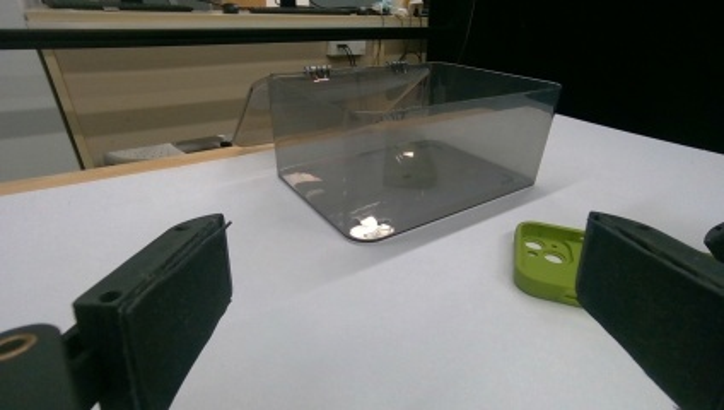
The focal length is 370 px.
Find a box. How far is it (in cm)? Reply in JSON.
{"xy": [410, 140], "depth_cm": 25.5}
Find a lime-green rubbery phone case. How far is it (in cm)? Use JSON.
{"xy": [548, 243], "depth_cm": 27.8}
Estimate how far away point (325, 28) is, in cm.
116.9
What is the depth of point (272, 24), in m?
1.264
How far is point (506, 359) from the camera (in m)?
0.189
